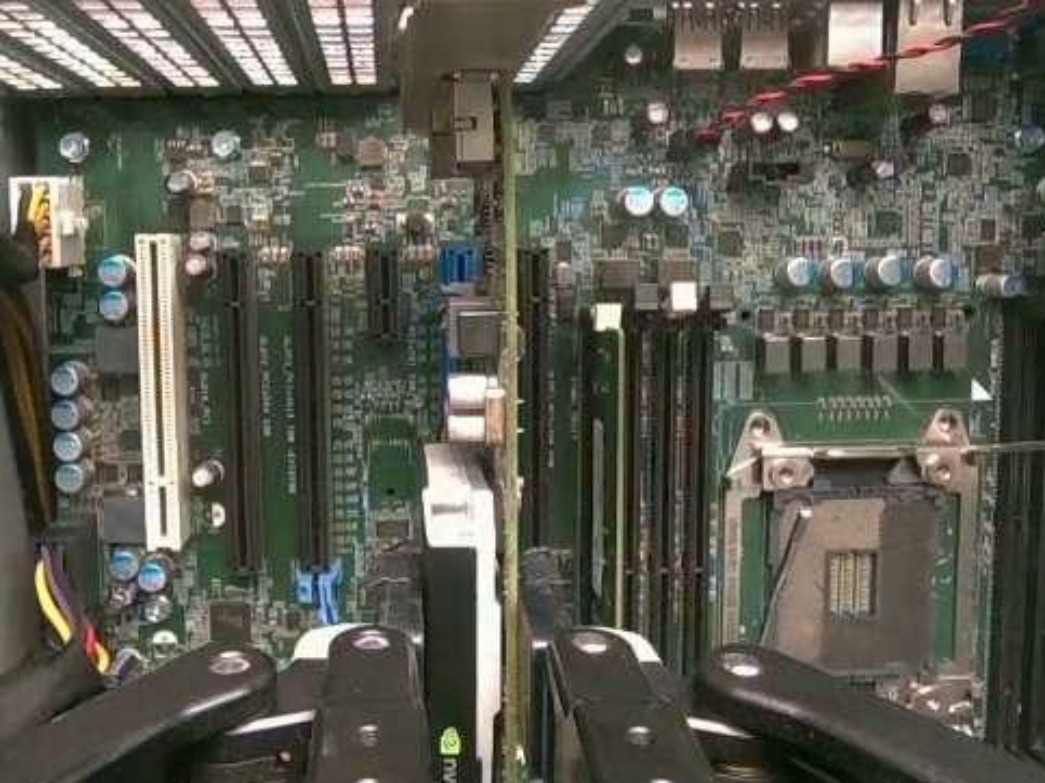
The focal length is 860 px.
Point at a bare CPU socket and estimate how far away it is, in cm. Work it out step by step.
Position in the image: (849, 585)
Endpoints: (725, 547), (976, 547)
Span in pixels = 976 - 725 = 251 px
Physical span ~ 7.6 cm
Depth = focal length * physical span / span in pixels = 860 * 7.6 / 251 = 26.0 cm
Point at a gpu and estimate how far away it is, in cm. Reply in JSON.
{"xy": [459, 537], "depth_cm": 12.8}
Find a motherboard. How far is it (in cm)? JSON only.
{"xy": [371, 202], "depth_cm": 23.8}
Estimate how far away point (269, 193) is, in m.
0.238
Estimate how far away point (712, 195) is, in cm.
24.1
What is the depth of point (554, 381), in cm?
24.3
